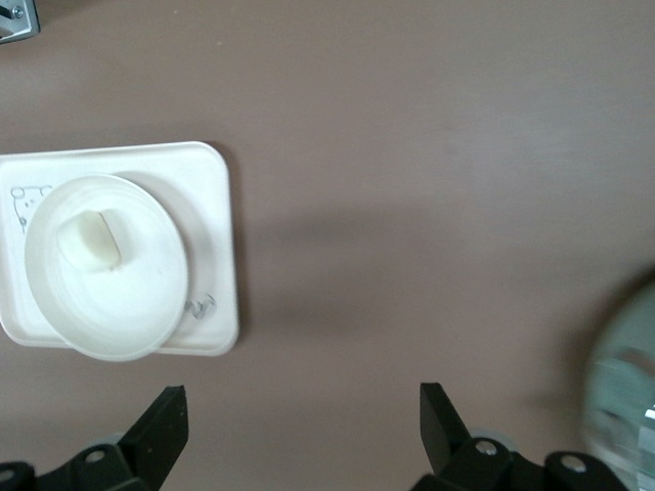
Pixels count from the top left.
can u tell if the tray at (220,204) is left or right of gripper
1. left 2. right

1

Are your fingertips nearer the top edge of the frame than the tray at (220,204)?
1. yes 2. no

2

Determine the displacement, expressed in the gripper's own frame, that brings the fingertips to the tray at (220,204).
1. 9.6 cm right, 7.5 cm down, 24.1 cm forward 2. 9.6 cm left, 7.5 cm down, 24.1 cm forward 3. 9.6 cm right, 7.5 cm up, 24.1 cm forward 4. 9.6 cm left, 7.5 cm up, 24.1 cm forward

4

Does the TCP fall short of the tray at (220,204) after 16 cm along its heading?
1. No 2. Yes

2

